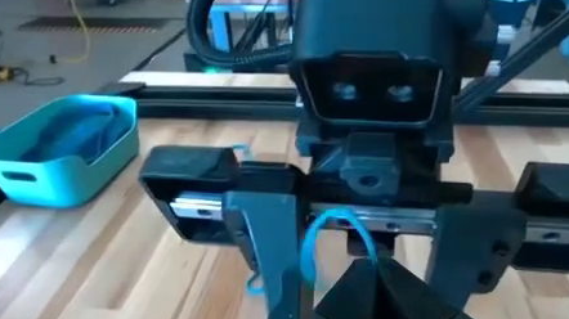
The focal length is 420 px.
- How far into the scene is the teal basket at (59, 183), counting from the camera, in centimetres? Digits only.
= 39.0
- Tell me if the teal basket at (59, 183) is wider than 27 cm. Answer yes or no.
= No
